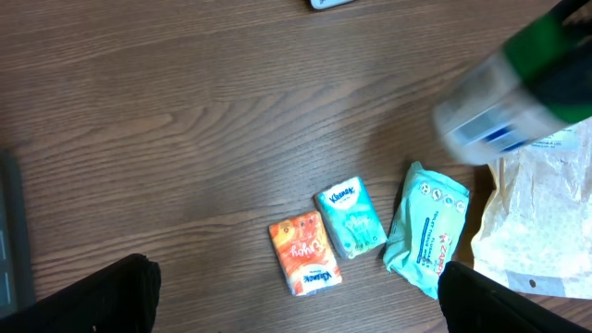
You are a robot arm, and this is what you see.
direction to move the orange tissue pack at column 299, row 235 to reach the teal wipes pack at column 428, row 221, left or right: right
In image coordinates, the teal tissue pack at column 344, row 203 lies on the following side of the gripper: right.
